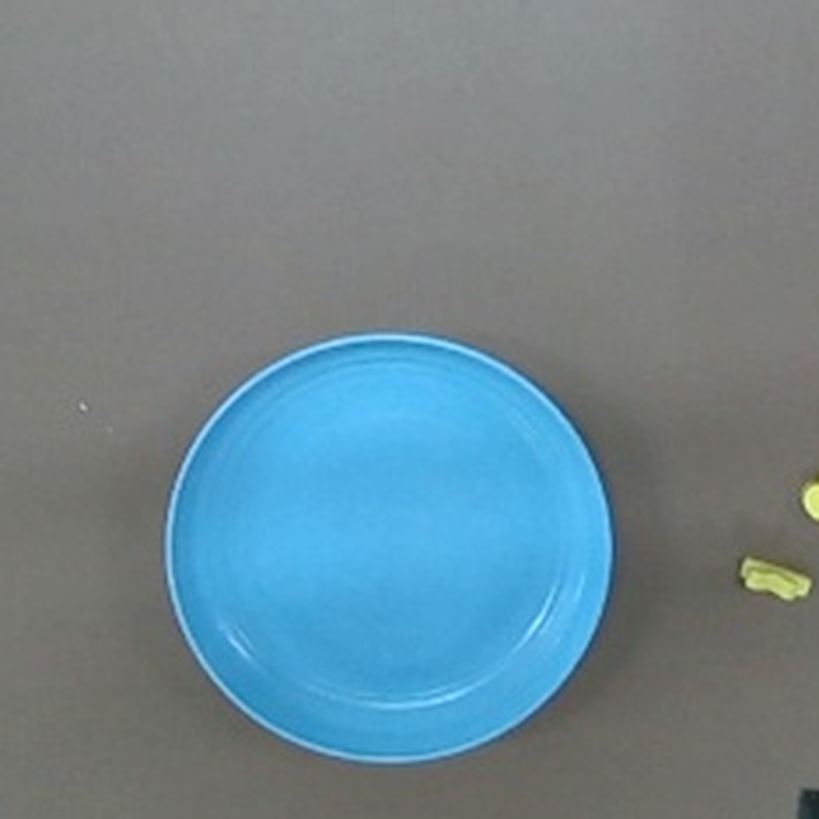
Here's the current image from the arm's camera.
**Question:** Determine the physical width of the blue plate at (386, 530). Tell me briefly.
**Answer:** Around 19.9 centimeters across.

